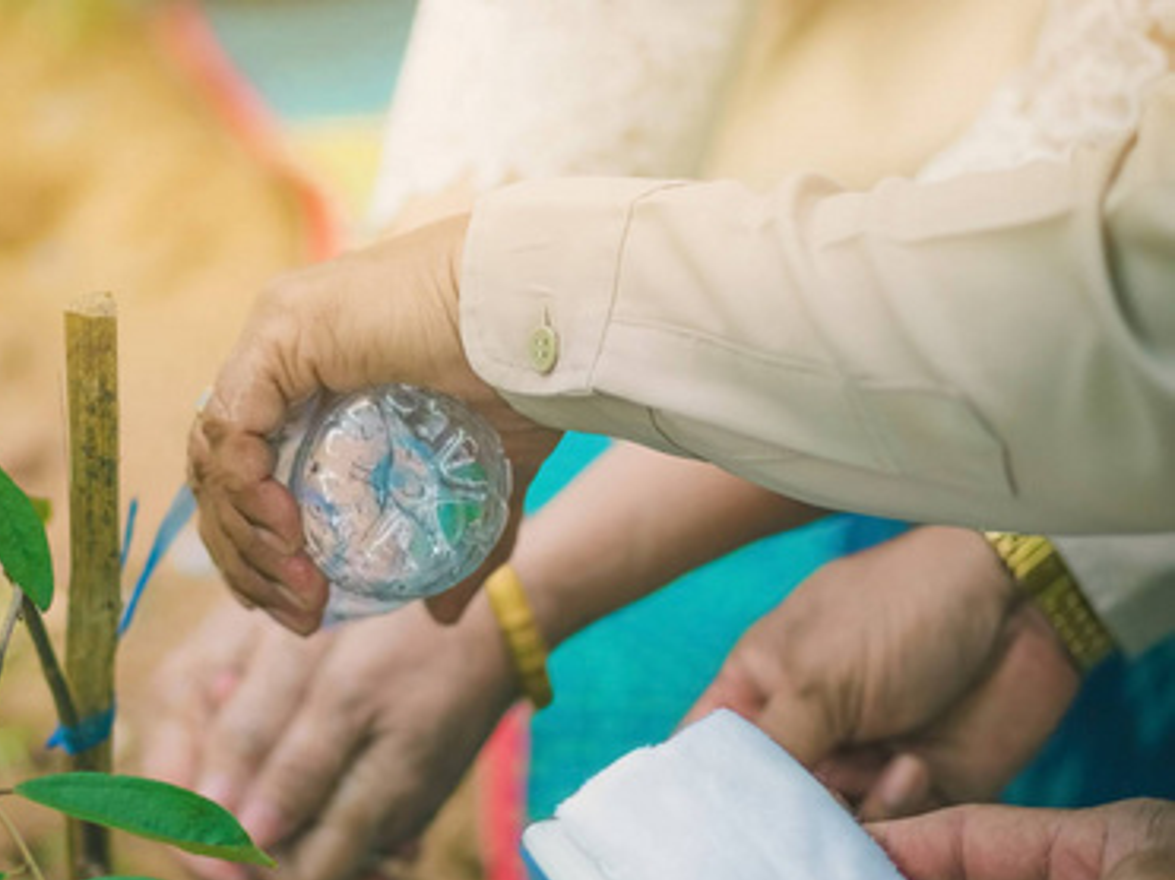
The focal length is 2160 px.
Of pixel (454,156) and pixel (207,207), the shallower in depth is pixel (454,156).
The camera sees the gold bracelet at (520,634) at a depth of 98.1cm.
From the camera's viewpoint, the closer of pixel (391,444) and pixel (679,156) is pixel (391,444).
